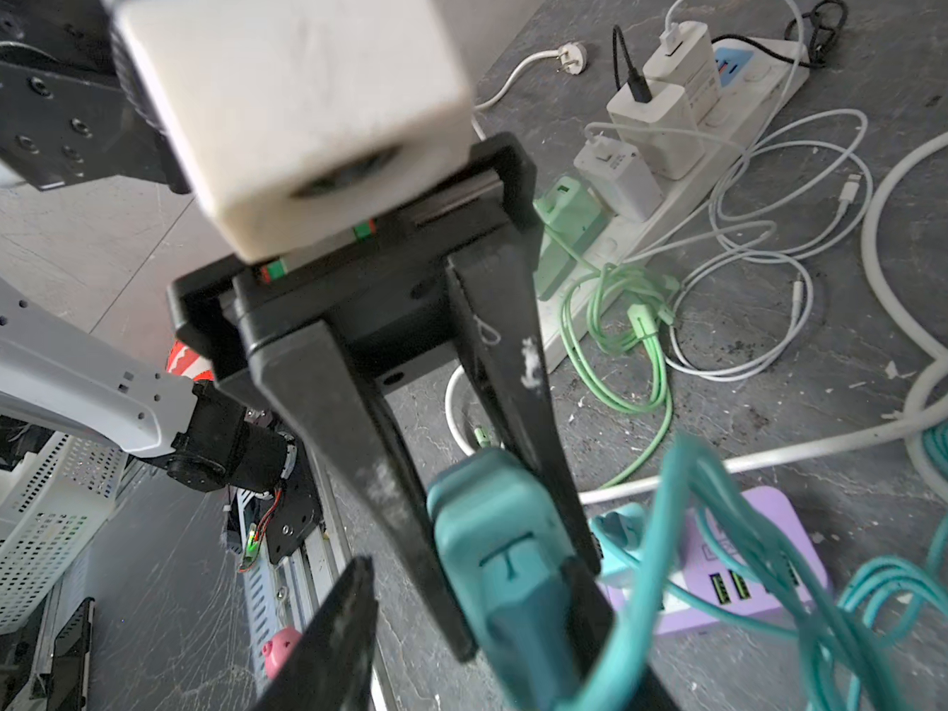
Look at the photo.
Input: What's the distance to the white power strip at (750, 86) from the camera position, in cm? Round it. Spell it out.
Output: Thirty-six centimetres
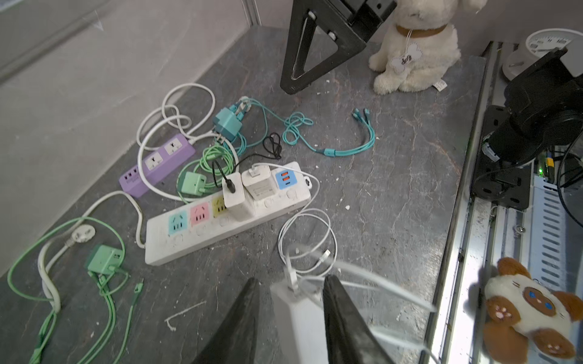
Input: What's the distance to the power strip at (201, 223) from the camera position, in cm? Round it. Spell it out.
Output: Thirty-six centimetres
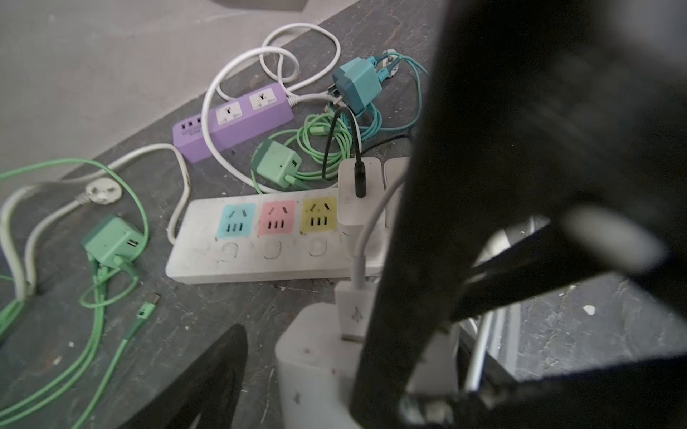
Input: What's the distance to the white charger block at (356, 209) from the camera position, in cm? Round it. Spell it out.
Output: Sixteen centimetres
